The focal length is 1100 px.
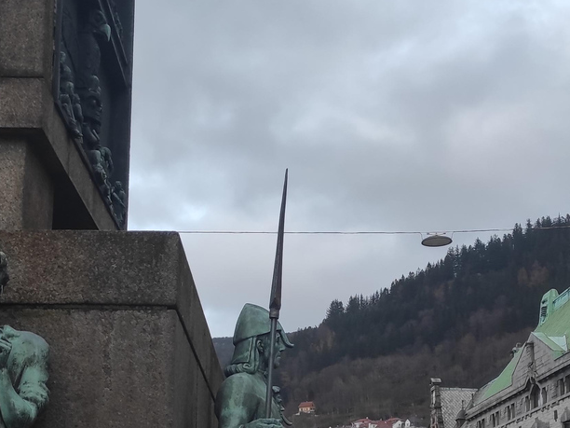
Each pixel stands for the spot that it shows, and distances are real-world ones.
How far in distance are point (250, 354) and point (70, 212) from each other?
1.75 m

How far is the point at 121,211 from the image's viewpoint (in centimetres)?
1023

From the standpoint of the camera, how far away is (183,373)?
6.45 meters

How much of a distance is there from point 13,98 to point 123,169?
3.82 meters

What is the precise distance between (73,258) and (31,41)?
1756 millimetres

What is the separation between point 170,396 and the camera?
590cm

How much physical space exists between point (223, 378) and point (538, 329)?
52.9 meters

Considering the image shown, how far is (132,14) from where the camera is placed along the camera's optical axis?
36.7 feet

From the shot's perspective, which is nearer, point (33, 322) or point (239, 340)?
point (33, 322)

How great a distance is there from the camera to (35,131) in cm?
682

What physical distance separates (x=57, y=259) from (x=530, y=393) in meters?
55.7

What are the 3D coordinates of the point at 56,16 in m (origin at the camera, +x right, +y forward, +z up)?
(-1.52, 7.31, 1.31)

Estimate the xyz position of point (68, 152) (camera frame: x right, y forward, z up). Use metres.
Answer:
(-1.47, 7.47, 0.42)

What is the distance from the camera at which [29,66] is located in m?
6.97

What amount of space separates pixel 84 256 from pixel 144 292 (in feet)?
1.26

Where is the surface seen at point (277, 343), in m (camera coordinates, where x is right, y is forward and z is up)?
(-0.05, 7.38, -0.87)

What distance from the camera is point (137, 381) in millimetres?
5890

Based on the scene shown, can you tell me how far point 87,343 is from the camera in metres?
5.93

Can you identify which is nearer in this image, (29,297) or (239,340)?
(29,297)

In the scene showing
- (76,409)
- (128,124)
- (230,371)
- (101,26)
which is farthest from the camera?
(128,124)

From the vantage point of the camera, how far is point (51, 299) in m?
5.97

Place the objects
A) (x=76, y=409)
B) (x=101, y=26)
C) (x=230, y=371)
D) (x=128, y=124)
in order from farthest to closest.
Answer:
(x=128, y=124) > (x=101, y=26) > (x=230, y=371) > (x=76, y=409)

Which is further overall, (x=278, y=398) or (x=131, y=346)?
(x=278, y=398)
